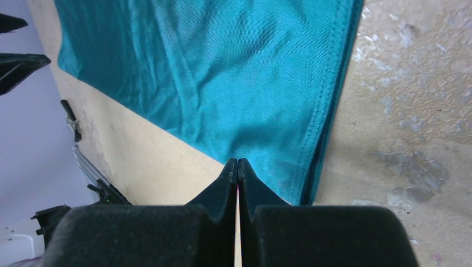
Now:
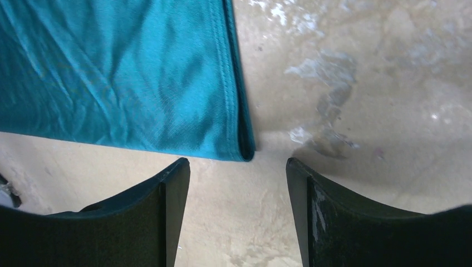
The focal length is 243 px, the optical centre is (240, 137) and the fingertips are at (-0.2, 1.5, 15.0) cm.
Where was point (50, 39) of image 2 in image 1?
[157, 33]
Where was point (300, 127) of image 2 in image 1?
[364, 201]
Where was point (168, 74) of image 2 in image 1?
[256, 106]
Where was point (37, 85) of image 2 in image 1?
[131, 62]
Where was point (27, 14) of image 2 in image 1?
[145, 6]
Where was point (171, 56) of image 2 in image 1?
[265, 93]
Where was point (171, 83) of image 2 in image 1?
[255, 114]
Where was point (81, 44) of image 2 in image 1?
[184, 48]
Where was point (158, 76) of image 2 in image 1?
[246, 103]
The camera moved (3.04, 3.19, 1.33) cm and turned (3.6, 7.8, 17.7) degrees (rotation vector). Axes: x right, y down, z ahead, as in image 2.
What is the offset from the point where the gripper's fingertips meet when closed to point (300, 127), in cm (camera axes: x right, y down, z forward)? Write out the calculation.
In image 1: (364, 201)
Lens distortion: small
Without the rotation = (364, 201) rotated by (-3.6, -7.8, -17.7) degrees = (341, 179)
Disparity in y = 179 − 127 = 52 px
Pixels from centre = 179 − 137 = 42 px
Depth = (focal length × move down − pixels from centre × move ahead) ÷ disparity = (243 × 3.19 − 42 × 1.33) ÷ 52 = (775.17 − 55.86) ÷ 52 = 719.31 ÷ 52 = 13.8 cm
Right of the camera = (x − centre x) × depth ÷ focal length = (300 − 240) × 13.8 ÷ 243 = 3.4 cm
Down from the camera = (y − centre y) × depth ÷ focal length = (127 − 137) × 13.8 ÷ 243 = -0.6 cm
From the fingertips = (right, down, depth) − fingertips = (3.4, -0.6, 13.8) − (-0.2, 1.5, 15.0) = (3.6, -2.1, -1.2) cm
Between the fingers? no
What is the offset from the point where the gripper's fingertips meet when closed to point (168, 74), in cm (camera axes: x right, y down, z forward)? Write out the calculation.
In image 1: (256, 106)
Lens distortion: small
Without the rotation = (256, 106) rotated by (-3.6, -7.8, -17.7) degrees = (216, 123)
Disparity in y = 123 − 74 = 49 px
Pixels from centre = 123 − 137 = -14 px
Depth = (focal length × move down − pixels from centre × move ahead) ÷ disparity = (243 × 3.19 − (-14) × 1.33) ÷ 49 = (775.17 − (-18.62)) ÷ 49 = 793.79 ÷ 49 = 16.2 cm
Right of the camera = (x − centre x) × depth ÷ focal length = (168 − 240) × 16.2 ÷ 243 = -4.8 cm
Down from the camera = (y − centre y) × depth ÷ focal length = (74 − 137) × 16.2 ÷ 243 = -4.2 cm
From the fingertips = (right, down, depth) − fingertips = (-4.8, -4.2, 16.2) − (-0.2, 1.5, 15.0) = (-4.6, -5.7, 1.2) cm
Between the fingers? no
